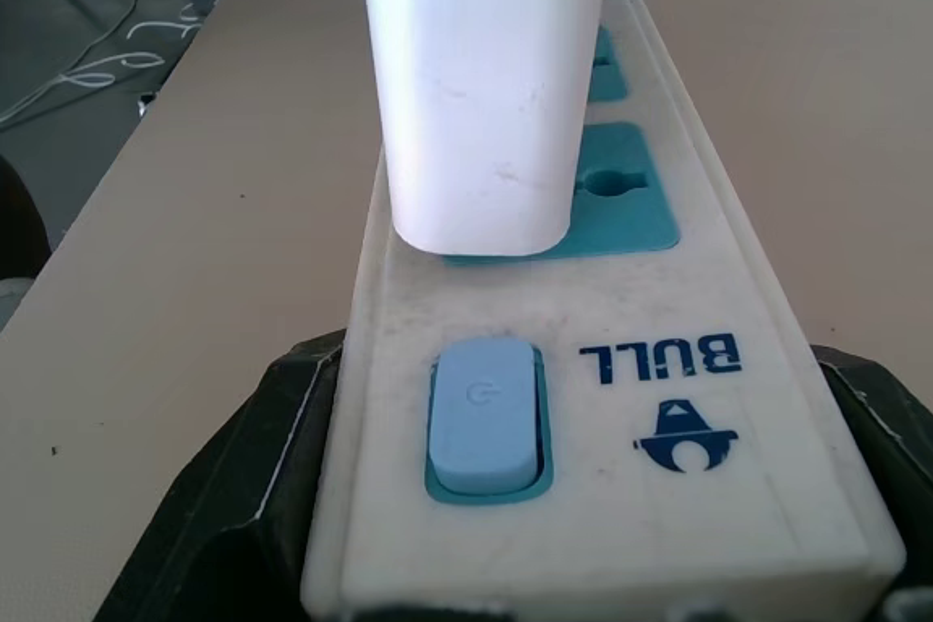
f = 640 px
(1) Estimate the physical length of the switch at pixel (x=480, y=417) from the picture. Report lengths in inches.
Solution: Estimated 0.7 inches.
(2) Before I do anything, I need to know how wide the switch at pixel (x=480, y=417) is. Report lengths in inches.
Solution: That'd be about 0.5 inches.
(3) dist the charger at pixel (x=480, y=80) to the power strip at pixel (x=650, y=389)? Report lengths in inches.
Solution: Best guess: 1.5 inches.
